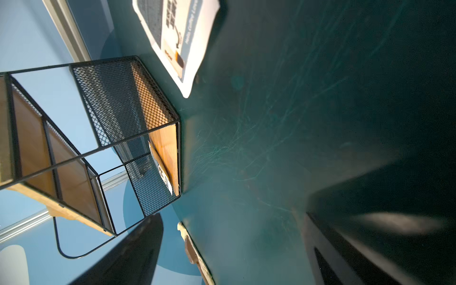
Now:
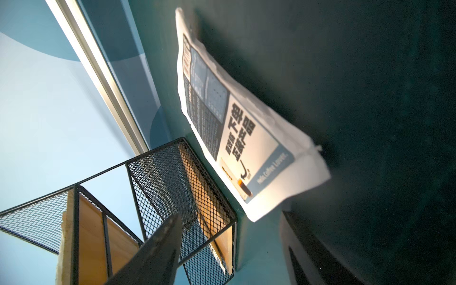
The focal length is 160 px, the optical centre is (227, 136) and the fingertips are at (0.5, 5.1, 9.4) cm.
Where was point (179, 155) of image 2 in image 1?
[132, 81]
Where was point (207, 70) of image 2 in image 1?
out of view
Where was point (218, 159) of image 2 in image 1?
[162, 43]
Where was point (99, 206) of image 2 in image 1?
[37, 109]
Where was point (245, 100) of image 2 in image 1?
out of view
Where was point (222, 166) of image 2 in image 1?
[164, 49]
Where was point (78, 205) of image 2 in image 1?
[13, 95]
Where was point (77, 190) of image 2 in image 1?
[8, 80]
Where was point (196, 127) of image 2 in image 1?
[144, 18]
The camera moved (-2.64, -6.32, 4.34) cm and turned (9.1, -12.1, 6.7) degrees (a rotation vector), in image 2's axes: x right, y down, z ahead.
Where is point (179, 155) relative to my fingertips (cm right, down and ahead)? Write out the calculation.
In image 1: (132, 81)
Lens distortion: small, but non-square pixels can throw off triangulation
Depth: about 28.3 cm
Right of the camera: about -8.6 cm
Down from the camera: about 3.1 cm
Offset = (right, down, depth) - fingertips = (-8.6, 3.1, 28.3) - (0.5, 5.1, 9.4) = (-9.1, -2.0, 18.9) cm
If I closed now, would that point be between the fingertips? no
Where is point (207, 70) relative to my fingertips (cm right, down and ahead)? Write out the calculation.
In image 1: out of view, so can't triangulate
Depth: about 9.7 cm
Right of the camera: about -1.2 cm
Down from the camera: about -3.7 cm
Offset = (right, down, depth) - fingertips = (-1.2, -3.7, 9.7) - (0.5, 5.1, 9.4) = (-1.7, -8.8, 0.3) cm
If I closed now, would that point be between the fingertips? no
